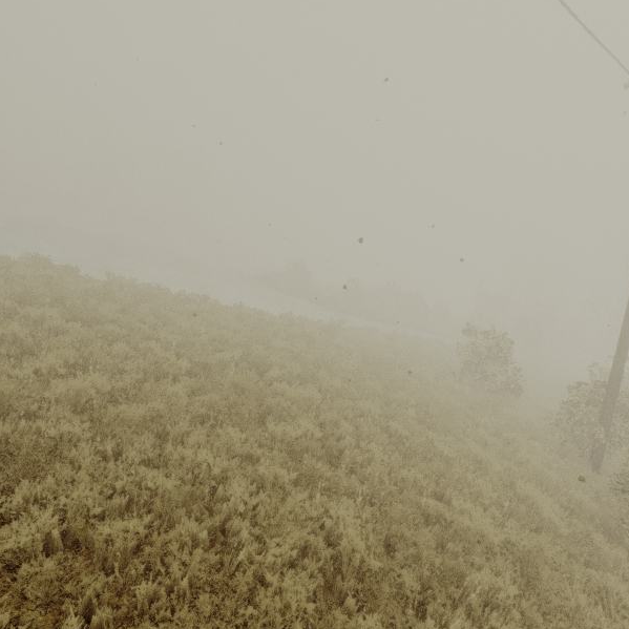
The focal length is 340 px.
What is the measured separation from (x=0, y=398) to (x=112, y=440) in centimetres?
187

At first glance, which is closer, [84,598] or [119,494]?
[84,598]

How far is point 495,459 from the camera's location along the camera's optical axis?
7.65 m

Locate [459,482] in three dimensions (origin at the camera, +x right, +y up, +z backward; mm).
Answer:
(2872, -3330, -6643)

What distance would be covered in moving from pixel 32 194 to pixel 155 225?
17179 millimetres

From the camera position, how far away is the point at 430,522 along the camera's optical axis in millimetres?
5756

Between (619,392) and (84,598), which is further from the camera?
(619,392)

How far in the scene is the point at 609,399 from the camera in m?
9.55

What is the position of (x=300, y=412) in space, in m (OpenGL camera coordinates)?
(-0.30, -2.18, -7.50)

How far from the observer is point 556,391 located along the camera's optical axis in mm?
17709

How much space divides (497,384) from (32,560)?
49.4ft

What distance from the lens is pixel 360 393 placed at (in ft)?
29.3

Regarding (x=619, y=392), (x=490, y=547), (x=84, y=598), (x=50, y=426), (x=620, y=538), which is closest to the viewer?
(x=84, y=598)

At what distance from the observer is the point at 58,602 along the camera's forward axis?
3276 mm

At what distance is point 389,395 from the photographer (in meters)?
10.7

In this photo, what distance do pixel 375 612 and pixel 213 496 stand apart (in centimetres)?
263

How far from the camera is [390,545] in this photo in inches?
202

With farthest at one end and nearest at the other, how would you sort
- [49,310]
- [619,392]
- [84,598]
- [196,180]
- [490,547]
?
[196,180] > [619,392] > [49,310] > [490,547] > [84,598]

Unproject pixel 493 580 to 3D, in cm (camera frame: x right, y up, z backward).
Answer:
(237, -353, -445)

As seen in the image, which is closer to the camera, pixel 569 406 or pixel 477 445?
pixel 477 445

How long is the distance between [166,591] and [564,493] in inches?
343

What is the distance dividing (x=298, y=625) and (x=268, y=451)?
296 centimetres

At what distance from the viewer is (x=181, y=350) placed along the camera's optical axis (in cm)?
928
